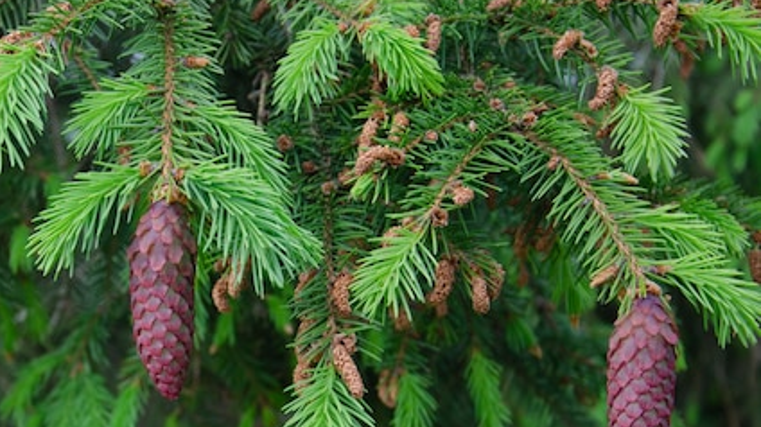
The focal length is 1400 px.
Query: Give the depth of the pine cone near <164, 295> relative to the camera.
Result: 61.6 centimetres.
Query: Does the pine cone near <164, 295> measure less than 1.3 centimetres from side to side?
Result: No.
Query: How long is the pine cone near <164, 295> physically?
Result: 8.7 centimetres.
